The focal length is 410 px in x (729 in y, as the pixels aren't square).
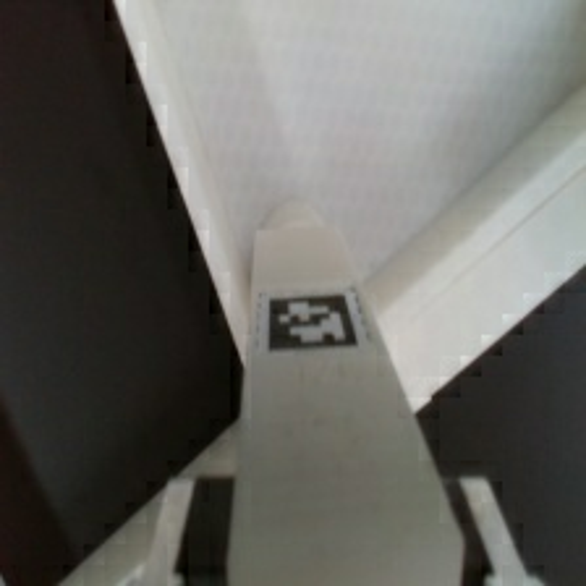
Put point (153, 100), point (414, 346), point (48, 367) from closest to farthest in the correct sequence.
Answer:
point (153, 100) < point (414, 346) < point (48, 367)

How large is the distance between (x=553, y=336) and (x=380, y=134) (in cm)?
9.9

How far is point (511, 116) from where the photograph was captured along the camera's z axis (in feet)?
0.566

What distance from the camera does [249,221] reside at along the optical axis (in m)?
0.174

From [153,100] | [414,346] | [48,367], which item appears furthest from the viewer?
[48,367]

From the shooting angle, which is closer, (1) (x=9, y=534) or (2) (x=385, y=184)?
(2) (x=385, y=184)

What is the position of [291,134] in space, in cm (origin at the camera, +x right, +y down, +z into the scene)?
(-0.2, -3.5, 16.9)

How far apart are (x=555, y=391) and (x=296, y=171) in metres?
0.138

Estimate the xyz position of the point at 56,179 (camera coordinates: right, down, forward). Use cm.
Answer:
(-9.8, -2.5, 16.9)

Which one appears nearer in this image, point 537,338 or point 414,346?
point 414,346

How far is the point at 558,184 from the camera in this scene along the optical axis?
152 millimetres

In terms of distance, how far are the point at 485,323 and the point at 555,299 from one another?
0.175 ft

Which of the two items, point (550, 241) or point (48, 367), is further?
point (48, 367)

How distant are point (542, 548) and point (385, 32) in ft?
0.551

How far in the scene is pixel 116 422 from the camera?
0.189 m

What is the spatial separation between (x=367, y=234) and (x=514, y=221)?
5.6cm

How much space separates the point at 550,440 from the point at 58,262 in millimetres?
231

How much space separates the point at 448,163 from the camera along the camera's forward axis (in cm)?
17.5

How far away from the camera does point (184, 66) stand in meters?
0.162

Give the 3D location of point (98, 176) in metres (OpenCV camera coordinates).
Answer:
(-0.082, -0.026, 0.170)

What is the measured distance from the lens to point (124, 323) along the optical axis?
0.595ft

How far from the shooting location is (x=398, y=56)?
166 mm

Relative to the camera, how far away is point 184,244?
177mm
